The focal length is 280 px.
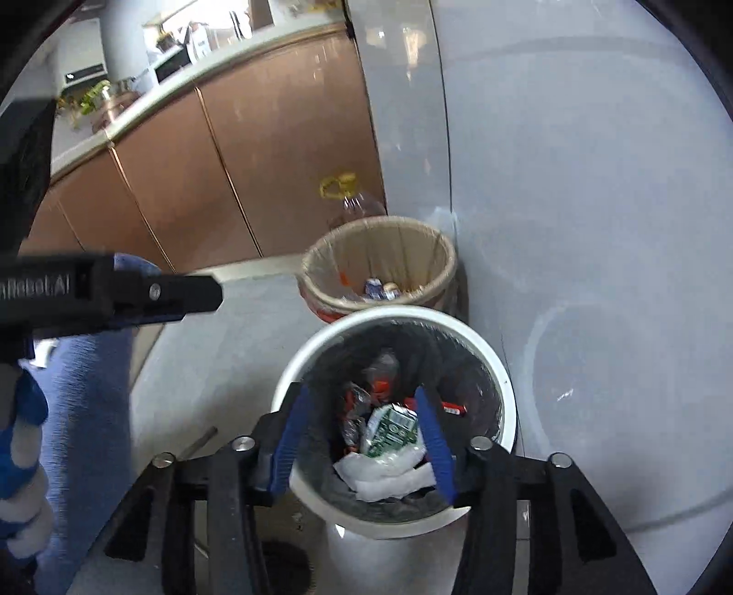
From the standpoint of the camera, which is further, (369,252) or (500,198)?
(369,252)

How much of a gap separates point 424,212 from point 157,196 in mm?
882

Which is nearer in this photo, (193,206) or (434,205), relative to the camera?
(434,205)

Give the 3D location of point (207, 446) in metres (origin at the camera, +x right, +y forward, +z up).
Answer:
(-0.381, 0.570, -0.320)

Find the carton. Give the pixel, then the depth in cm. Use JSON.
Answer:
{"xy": [389, 430], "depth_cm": 34.6}

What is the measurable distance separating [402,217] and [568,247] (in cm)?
46.7

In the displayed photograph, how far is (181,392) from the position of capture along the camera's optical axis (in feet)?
2.29

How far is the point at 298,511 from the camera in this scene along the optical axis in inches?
16.20

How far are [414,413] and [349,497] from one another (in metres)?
0.14

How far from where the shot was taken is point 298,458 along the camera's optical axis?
25.7cm

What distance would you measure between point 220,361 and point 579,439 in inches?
33.10

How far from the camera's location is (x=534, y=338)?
209 mm

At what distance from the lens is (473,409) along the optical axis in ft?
1.01

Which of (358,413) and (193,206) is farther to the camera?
(193,206)

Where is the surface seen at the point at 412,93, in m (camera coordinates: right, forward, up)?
(0.091, 0.384, 0.405)

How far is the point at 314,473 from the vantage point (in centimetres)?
25.9

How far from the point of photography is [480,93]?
21.7cm

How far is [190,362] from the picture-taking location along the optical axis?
773 millimetres
